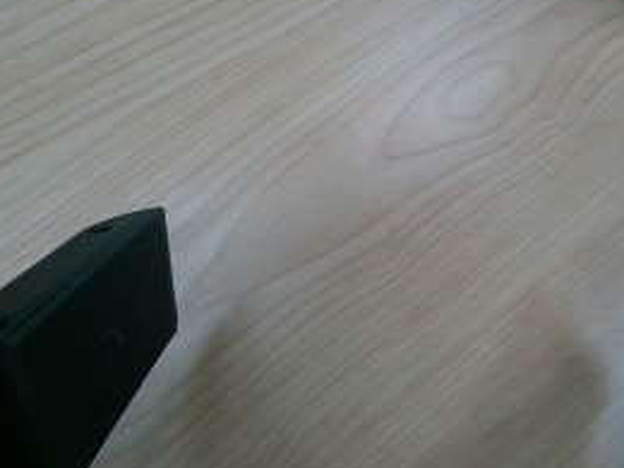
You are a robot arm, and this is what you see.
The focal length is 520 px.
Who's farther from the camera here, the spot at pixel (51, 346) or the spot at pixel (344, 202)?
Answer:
The spot at pixel (344, 202)
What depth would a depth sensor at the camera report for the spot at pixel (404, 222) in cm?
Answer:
11.8 centimetres
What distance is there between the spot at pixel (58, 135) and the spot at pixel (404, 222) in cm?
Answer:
8.6 centimetres
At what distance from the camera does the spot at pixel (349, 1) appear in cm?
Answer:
14.5 centimetres
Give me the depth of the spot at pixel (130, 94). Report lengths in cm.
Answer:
13.6 centimetres
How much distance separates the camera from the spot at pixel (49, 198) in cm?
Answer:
12.6 centimetres
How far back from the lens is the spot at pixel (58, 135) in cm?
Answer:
13.3 centimetres
